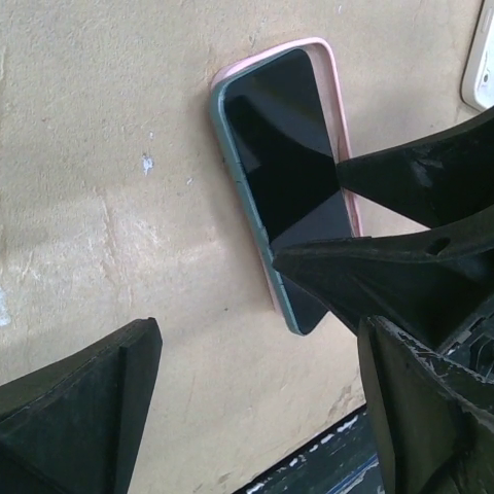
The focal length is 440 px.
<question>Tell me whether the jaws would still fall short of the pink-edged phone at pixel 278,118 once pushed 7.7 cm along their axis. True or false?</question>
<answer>true</answer>
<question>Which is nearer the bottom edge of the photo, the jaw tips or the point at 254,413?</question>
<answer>the point at 254,413</answer>
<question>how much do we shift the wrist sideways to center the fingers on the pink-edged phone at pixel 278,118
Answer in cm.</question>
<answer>0.5 to the right</answer>
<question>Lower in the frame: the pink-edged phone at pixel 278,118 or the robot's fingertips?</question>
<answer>the robot's fingertips</answer>
